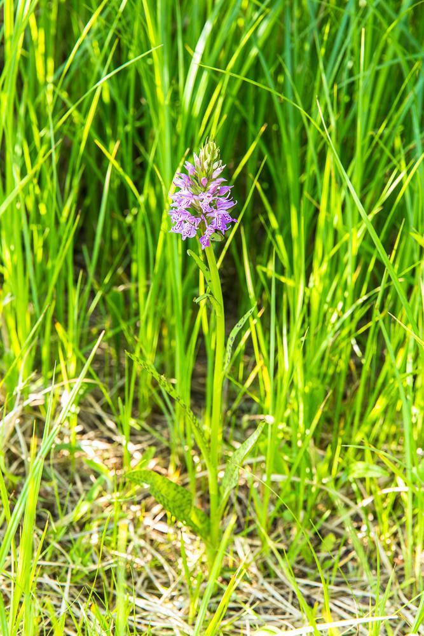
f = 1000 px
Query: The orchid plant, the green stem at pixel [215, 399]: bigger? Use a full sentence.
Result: In the comparison of the orchid plant and the green stem at pixel [215, 399], the larger is the orchid plant.
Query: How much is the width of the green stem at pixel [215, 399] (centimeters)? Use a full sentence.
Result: The green stem at pixel [215, 399] has a width of 0.5 cm.
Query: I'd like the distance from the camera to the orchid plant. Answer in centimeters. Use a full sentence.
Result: The camera sees the orchid plant at a depth of 56.1 cm.
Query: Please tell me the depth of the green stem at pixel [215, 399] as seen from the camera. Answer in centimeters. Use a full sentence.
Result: The z-distance from the camera to the green stem at pixel [215, 399] is 62.8 cm.
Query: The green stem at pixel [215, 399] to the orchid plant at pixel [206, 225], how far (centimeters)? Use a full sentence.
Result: The vector from the green stem at pixel [215, 399] to the orchid plant at pixel [206, 225] has a length of 12.3 cm.
